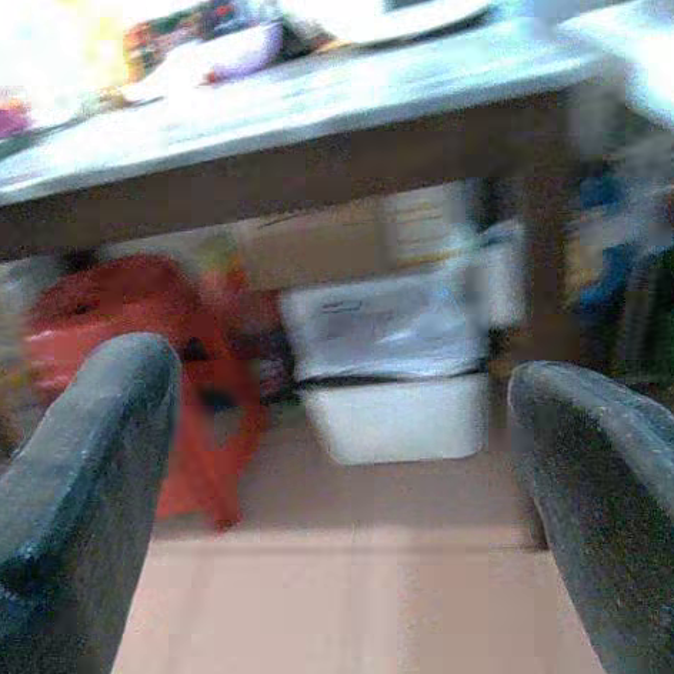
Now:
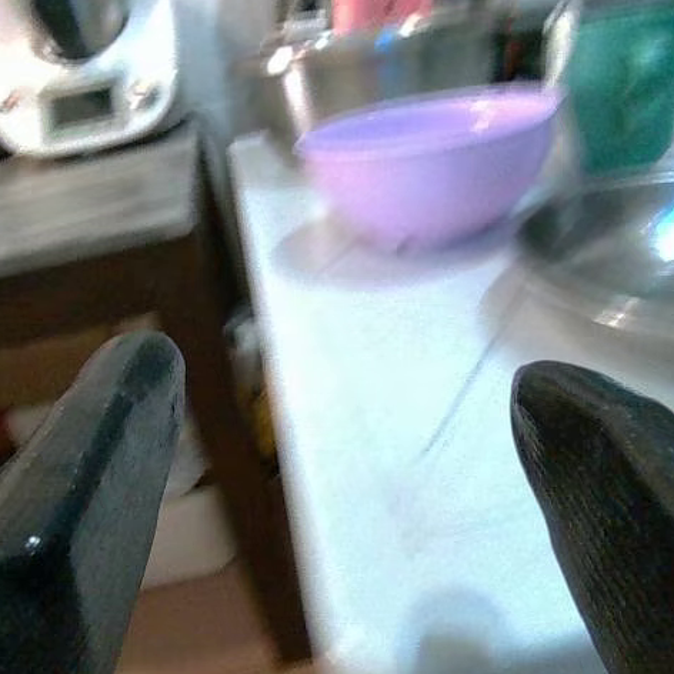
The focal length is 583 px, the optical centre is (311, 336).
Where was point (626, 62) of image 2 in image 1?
out of view
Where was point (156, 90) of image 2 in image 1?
out of view
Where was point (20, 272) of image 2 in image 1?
[417, 117]
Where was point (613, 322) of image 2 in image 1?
out of view
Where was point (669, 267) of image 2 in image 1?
out of view
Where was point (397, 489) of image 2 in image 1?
out of view
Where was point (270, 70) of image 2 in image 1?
out of view
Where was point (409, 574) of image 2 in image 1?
out of view
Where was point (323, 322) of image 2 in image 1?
out of view
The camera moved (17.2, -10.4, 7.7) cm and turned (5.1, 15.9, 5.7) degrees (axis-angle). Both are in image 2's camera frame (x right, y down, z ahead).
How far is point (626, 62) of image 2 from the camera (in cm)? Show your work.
Same point in image 1: out of view, so can't triangulate
Estimated depth: about 32.1 cm
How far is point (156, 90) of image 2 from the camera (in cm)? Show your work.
Same point in image 1: out of view, so can't triangulate
Estimated depth: about 80.0 cm
